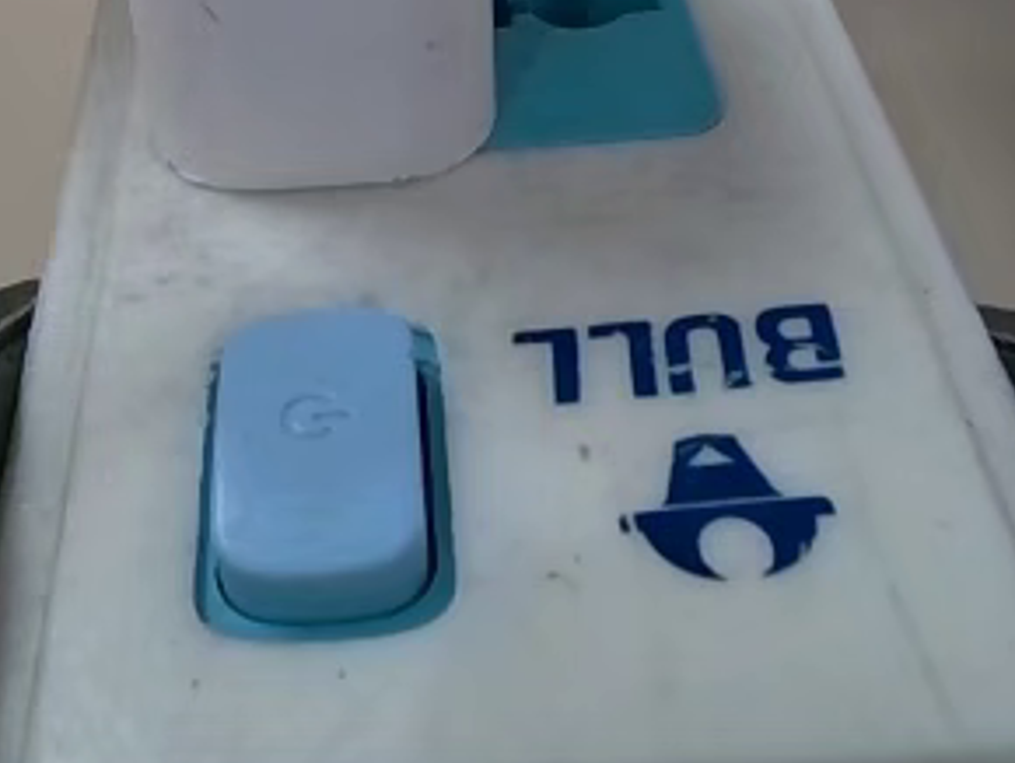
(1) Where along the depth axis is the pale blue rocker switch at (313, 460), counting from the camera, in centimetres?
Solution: 6.7 centimetres.
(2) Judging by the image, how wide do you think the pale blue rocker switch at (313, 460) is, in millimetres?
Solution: 10 millimetres.
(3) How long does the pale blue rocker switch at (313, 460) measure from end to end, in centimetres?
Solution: 1.6 centimetres.
